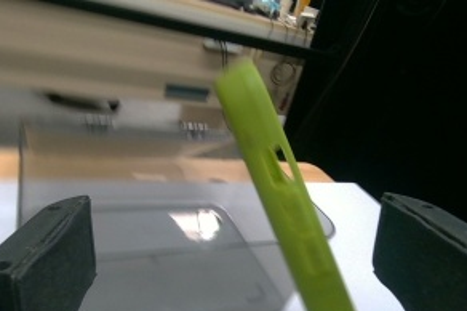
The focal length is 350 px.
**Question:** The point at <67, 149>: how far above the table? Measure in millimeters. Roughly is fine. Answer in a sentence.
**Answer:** The point at <67, 149> is 69 millimetres above the table.

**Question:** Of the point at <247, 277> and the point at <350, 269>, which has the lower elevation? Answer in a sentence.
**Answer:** The one that's lower is the point at <350, 269>.

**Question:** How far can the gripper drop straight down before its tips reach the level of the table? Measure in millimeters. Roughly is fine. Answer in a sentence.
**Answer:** The fingertips are 175 millimetres off the table.

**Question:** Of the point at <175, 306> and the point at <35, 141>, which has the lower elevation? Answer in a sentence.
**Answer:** Of the point at <175, 306> and the point at <35, 141>, the point at <175, 306> is lower.

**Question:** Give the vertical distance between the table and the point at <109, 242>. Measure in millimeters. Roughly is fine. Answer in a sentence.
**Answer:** Relative to the table, the height of the point at <109, 242> is 0 millimetres.

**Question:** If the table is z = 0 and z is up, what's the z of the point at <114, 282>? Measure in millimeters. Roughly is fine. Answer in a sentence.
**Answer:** The point at <114, 282> is 73 millimetres above the table.

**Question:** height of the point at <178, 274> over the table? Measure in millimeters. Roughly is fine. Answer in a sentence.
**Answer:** The point at <178, 274> is 74 millimetres above the table.

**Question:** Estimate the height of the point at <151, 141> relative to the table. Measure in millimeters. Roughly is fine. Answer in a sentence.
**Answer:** The point at <151, 141> is 84 millimetres above the table.

